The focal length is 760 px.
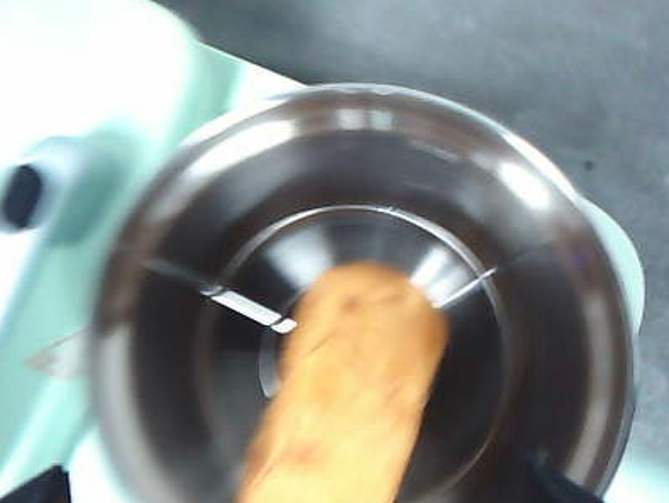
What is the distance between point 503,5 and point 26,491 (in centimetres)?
32.5

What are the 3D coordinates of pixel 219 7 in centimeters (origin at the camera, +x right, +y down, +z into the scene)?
(-5.6, -11.7, 37.6)

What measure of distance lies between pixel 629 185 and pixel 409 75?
111 millimetres

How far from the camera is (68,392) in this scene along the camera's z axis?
0.274 metres

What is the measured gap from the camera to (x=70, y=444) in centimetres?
29.1

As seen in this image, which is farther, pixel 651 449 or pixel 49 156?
pixel 651 449

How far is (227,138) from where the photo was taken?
0.697 feet

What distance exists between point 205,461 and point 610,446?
0.117 m

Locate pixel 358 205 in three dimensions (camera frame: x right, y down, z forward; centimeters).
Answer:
(0.7, -1.4, 24.5)

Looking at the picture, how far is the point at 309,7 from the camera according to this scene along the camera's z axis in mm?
374

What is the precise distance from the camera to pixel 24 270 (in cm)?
23.2

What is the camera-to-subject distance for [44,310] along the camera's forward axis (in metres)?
0.262

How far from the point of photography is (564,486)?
10.9cm

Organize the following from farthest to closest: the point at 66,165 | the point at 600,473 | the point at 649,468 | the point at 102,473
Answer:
the point at 649,468
the point at 102,473
the point at 66,165
the point at 600,473

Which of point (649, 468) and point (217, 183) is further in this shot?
point (649, 468)

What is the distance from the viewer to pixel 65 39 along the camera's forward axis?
0.905 ft

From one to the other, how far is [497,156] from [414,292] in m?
0.044

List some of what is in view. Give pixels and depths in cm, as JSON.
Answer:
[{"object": "potato", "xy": [346, 412], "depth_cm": 20.8}]
